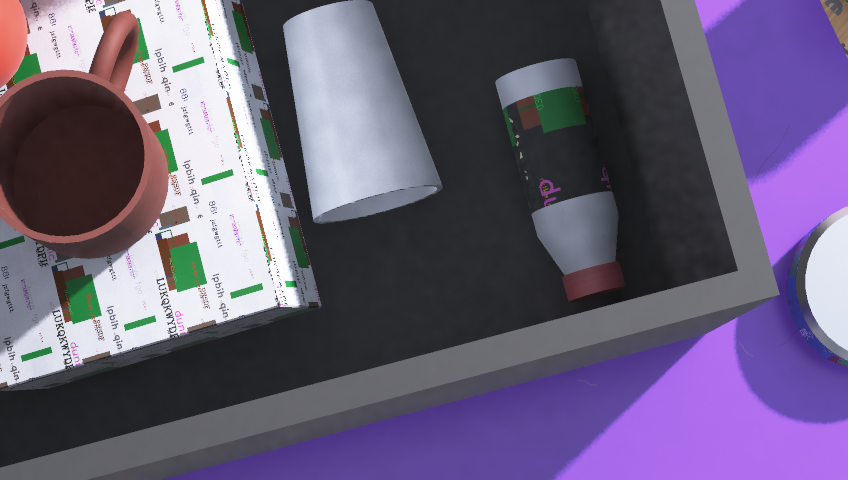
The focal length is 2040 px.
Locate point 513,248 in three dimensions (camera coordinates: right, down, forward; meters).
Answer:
(0.046, 0.004, 1.060)

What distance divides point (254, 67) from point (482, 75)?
0.13 meters

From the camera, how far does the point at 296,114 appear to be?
3.504 ft

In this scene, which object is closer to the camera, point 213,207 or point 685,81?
point 685,81

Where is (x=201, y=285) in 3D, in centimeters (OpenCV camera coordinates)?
(-10.5, 2.1, 96.4)

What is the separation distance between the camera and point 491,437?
105.1 centimetres

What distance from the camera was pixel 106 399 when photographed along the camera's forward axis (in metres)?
1.05

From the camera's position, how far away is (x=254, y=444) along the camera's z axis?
92.3 cm

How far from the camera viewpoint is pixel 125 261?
97.5 centimetres

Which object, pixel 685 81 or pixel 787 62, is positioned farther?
pixel 787 62

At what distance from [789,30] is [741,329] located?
0.527ft

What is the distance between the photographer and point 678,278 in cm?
100.7

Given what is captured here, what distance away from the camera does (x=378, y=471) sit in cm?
104.9

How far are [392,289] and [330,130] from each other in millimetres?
99

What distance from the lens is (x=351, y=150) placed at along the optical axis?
100.1 cm

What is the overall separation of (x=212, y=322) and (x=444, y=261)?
0.15 m

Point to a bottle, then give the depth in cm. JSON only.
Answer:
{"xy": [564, 174], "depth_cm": 102.1}

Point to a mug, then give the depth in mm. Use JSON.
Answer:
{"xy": [82, 154], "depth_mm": 967}

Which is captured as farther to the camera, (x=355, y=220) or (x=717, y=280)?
(x=355, y=220)
